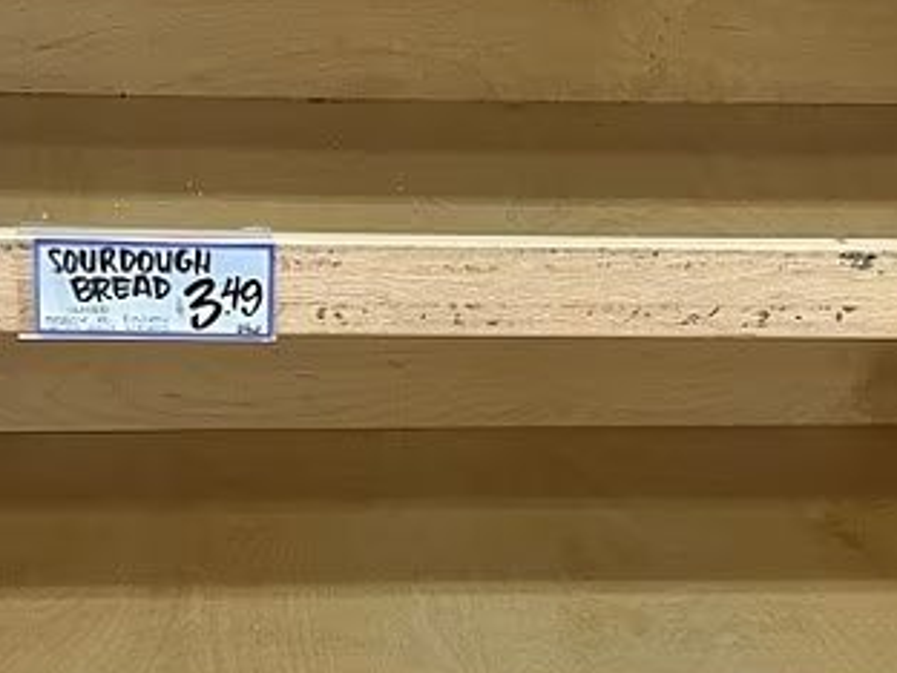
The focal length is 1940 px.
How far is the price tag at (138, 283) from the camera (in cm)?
115.6
